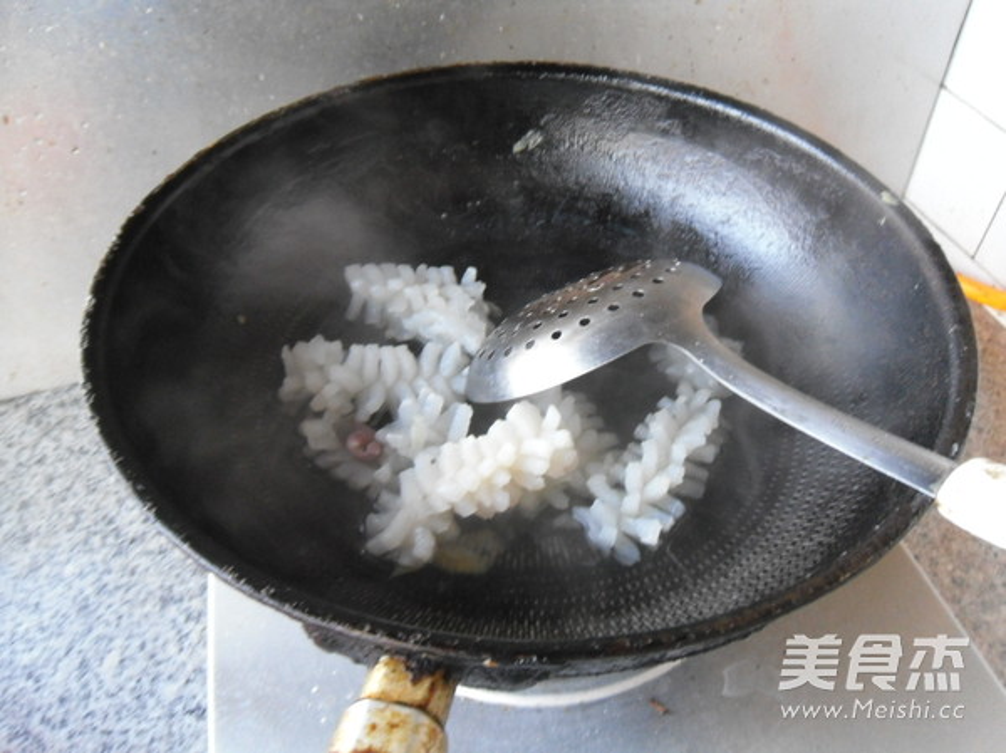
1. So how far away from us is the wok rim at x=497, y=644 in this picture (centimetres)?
41.5
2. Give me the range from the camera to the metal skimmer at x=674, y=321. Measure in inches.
21.3
